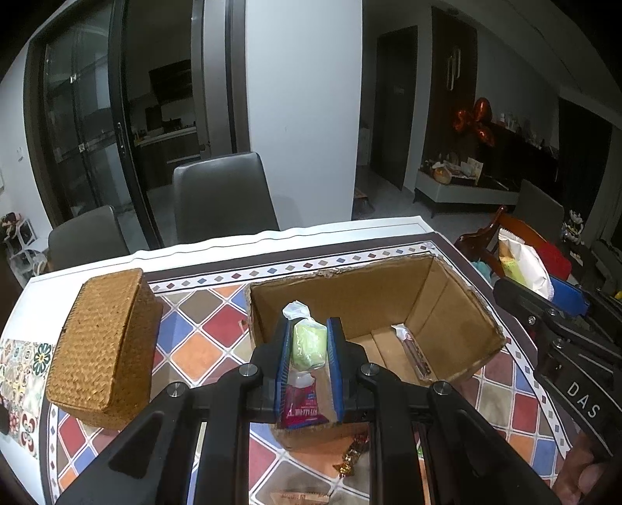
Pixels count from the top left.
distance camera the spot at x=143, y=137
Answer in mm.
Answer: 2475 millimetres.
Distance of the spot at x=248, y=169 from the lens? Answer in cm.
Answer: It's roughly 86.9 centimetres from the lens.
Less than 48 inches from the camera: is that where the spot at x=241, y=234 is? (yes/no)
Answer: Yes.
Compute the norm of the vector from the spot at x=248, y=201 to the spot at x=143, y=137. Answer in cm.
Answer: 309.0 centimetres or so.
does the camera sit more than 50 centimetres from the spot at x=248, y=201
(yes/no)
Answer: Yes.
